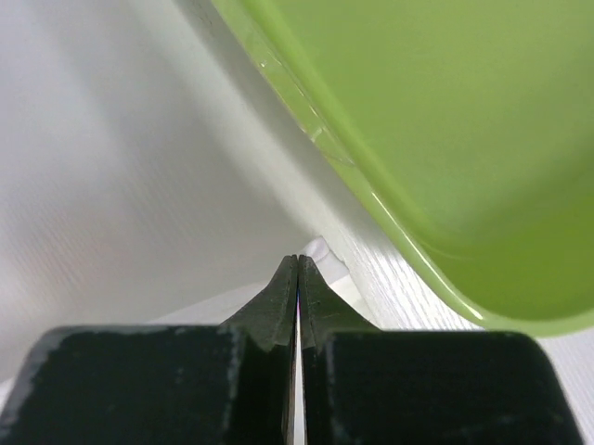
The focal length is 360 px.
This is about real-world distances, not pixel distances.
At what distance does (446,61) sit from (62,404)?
0.246 metres

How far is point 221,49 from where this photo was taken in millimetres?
217

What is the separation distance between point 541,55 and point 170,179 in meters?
0.241

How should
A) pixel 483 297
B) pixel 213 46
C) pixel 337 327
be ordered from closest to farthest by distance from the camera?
1. pixel 337 327
2. pixel 483 297
3. pixel 213 46

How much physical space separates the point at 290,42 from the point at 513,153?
155 mm

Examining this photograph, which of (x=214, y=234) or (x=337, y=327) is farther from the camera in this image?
(x=214, y=234)

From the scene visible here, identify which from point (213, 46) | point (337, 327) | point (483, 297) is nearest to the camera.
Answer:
point (337, 327)

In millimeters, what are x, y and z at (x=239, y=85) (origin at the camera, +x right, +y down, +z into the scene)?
(-37, -85, 220)

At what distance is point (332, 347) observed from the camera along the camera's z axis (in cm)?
3.4

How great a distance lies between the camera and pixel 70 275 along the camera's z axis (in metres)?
0.233

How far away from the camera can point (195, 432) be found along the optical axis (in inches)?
1.14

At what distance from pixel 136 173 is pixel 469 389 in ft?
0.759

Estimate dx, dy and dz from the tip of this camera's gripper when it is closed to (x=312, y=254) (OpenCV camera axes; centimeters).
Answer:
(0.8, 0.2, 7.8)

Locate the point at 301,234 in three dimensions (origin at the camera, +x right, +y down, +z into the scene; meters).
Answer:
(0.000, 0.006, 0.231)

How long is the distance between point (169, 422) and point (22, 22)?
276 mm

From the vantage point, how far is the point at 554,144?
8.90 inches

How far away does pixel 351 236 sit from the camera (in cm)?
23.2

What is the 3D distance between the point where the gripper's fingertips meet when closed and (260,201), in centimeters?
8.8

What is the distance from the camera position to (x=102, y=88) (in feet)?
0.717

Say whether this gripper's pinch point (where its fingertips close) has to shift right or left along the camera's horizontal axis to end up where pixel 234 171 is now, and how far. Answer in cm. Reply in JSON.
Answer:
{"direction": "left", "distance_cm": 4.0}

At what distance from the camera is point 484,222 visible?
0.760 feet

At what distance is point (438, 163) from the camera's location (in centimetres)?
22.7

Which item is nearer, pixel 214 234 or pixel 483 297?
pixel 483 297

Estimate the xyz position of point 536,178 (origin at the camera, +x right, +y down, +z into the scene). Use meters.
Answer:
(0.150, -0.030, 0.229)

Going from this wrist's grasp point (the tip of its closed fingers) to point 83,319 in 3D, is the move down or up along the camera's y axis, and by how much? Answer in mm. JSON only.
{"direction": "down", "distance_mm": 45}

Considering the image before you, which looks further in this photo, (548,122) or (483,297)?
(548,122)

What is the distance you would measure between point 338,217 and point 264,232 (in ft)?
0.155
